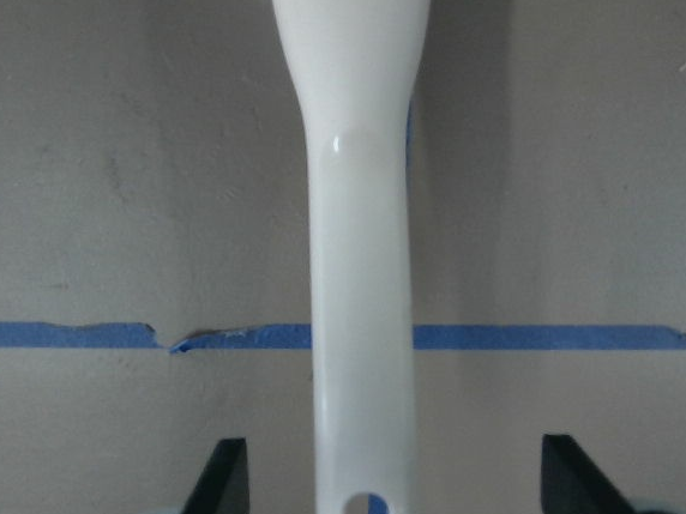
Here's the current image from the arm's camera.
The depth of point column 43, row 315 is 0.198 metres.
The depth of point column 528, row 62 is 0.175 metres.
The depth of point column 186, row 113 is 0.179 metres.
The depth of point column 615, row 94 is 0.179 metres.
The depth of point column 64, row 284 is 0.195 metres.
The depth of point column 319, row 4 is 0.122 metres.
